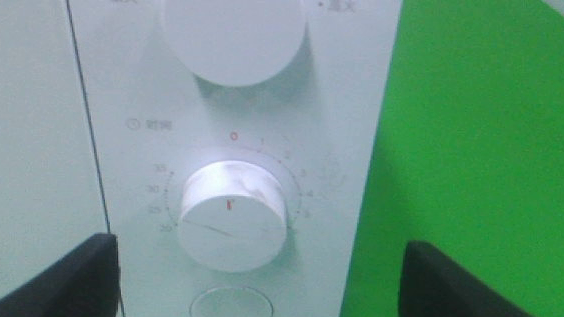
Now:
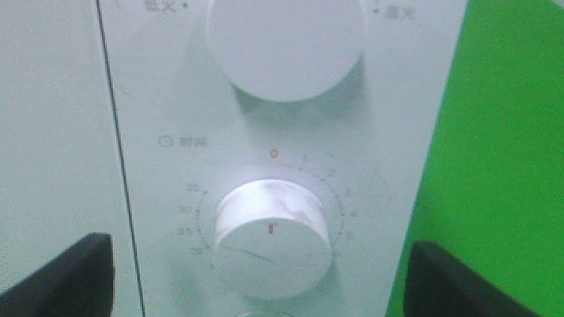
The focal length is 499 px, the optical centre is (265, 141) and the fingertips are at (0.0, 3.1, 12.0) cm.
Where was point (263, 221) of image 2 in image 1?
[221, 198]
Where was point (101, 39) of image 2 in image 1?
[70, 28]
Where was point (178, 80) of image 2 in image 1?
[142, 66]
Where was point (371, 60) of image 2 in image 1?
[318, 49]
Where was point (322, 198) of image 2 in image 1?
[280, 179]
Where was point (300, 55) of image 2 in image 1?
[247, 43]
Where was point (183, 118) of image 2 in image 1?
[148, 102]
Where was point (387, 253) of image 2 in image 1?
[342, 231]
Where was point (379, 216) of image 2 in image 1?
[333, 196]
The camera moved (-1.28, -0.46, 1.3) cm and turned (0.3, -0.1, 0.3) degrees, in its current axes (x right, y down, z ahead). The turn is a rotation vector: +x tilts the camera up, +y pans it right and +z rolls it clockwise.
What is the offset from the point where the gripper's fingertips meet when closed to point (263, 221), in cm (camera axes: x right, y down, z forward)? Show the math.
In image 1: (221, 198)
Lens distortion: small
Corrected for the turn = (221, 198) rotated by (-0.3, 0.1, -0.3) degrees = (222, 201)
Parallax in x = 222 − 263 = -41 px
Pixels from centre = 222 − 265 = -43 px
Depth = (focal length × move right − pixels from centre × move ahead) ÷ parallax = (499 × (-1.28) − (-43) × 1.3) ÷ (-41) = (-638.72 − (-55.9)) ÷ (-41) = -582.82 ÷ (-41) = 14.2 cm
Right of the camera = (x − centre x) × depth ÷ focal length = (263 − 265) × 14.2 ÷ 499 = -0.1 cm
Down from the camera = (y − centre y) × depth ÷ focal length = (221 − 141) × 14.2 ÷ 499 = 2.3 cm
From the fingertips = (right, down, depth) − fingertips = (-0.1, 2.3, 14.2) − (0.0, 3.1, 12.0) = (-0.1, -0.8, 2.2) cm
If I closed now, would that point be between the fingertips? no
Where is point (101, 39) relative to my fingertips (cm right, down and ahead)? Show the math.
In image 1: (70, 28)
Lens distortion: small
Corrected for the turn = (70, 28) rotated by (-0.3, 0.1, -0.3) degrees = (71, 32)
Parallax in x = 71 − 101 = -30 px
Pixels from centre = 71 − 265 = -194 px
Depth = (focal length × move right − pixels from centre × move ahead) ÷ parallax = (499 × (-1.28) − (-194) × 1.3) ÷ (-30) = (-638.72 − (-252.2)) ÷ (-30) = -386.52 ÷ (-30) = 12.9 cm
Right of the camera = (x − centre x) × depth ÷ focal length = (101 − 265) × 12.9 ÷ 499 = -4.2 cm
Down from the camera = (y − centre y) × depth ÷ focal length = (39 − 141) × 12.9 ÷ 499 = -2.6 cm
From the fingertips = (right, down, depth) − fingertips = (-4.2, -2.6, 12.9) − (0.0, 3.1, 12.0) = (-4.2, -5.7, 0.9) cm
If I closed now, would that point be between the fingertips? no
